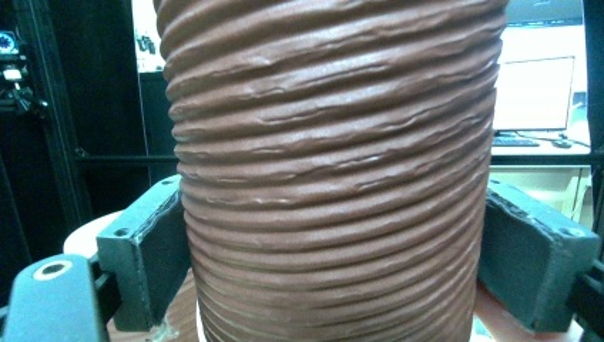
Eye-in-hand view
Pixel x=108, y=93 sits 118 centimetres from the camera.
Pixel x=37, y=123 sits 116 centimetres from the camera.
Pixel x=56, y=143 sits 119 centimetres from the camera.
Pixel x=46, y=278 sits 6 centimetres from the camera.
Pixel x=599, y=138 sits 103 centimetres from the camera.
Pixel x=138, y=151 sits 123 centimetres from the camera.
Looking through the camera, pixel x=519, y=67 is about 163 centimetres away.
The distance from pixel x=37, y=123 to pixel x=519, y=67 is 223 centimetres.
